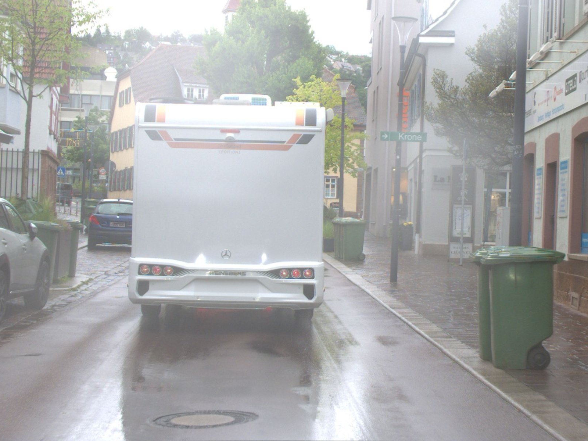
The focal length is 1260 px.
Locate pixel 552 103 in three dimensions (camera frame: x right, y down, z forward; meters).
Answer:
(4.51, -2.03, 22.03)

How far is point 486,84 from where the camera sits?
31606 millimetres

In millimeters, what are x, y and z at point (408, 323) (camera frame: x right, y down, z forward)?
(1477, 1316, 16277)

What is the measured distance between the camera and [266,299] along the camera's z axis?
1408 cm

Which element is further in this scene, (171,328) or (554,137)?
(554,137)

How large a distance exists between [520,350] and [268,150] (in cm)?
415

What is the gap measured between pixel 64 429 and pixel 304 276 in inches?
224

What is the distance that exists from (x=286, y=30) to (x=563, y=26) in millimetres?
34200

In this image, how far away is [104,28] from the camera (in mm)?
22565

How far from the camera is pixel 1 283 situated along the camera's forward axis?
1435 centimetres

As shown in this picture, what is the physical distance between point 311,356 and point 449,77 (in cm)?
2364

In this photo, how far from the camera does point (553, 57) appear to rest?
21.9m

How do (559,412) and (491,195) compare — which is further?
(491,195)

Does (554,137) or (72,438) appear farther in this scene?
(554,137)

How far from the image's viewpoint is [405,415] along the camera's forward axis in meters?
9.18

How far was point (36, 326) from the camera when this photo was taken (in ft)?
50.6

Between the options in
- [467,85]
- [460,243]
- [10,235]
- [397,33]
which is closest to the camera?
[10,235]

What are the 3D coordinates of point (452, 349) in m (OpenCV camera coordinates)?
(1.66, 1.34, 13.22)

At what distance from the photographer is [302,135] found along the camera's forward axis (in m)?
14.2

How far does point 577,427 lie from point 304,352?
5.76 meters

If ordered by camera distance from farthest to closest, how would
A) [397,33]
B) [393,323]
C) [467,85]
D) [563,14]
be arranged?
1. [397,33]
2. [467,85]
3. [563,14]
4. [393,323]

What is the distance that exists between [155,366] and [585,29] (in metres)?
9.67

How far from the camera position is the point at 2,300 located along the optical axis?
14438 mm
